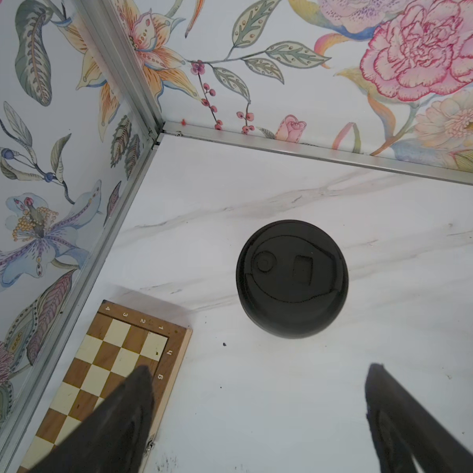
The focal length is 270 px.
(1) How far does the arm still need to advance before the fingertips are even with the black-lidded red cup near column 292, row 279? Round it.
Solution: 10cm.
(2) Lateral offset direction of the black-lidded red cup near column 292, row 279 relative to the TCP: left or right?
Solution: Right.
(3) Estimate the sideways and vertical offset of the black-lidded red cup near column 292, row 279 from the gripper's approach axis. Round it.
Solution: Right by 2cm, then down by 3cm.
